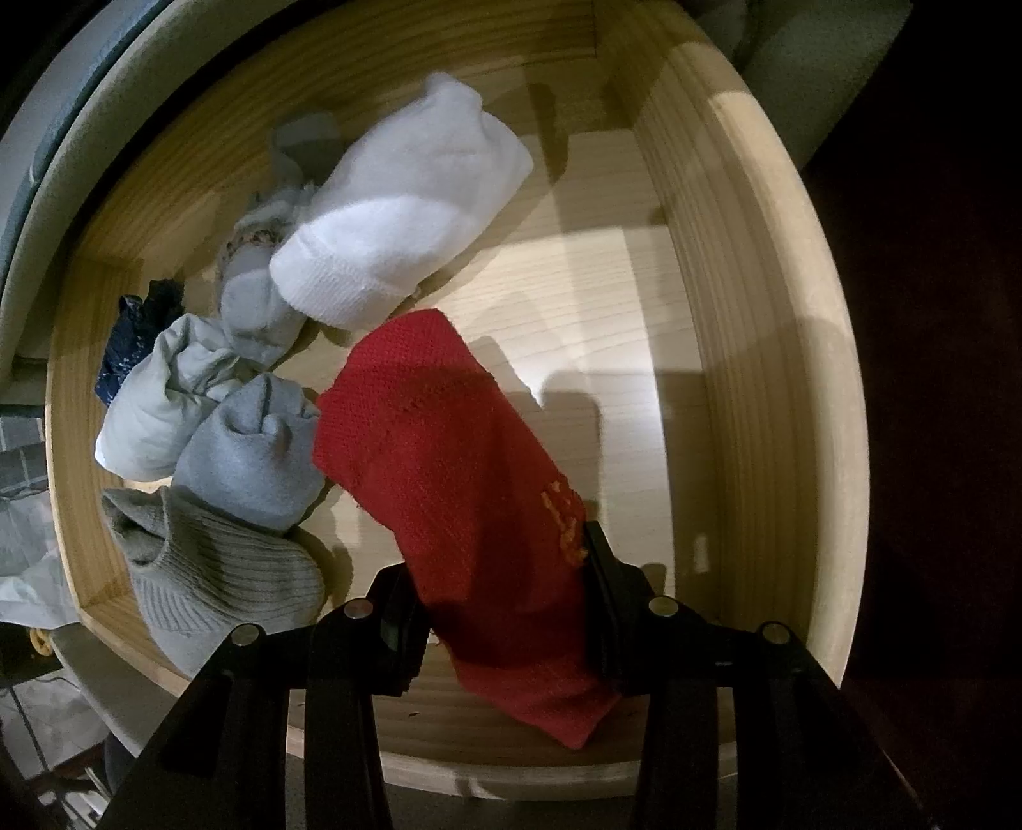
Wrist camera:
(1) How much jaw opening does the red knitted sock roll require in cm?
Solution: approximately 4.9 cm
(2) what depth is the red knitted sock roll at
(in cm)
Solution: approximately 9.4 cm
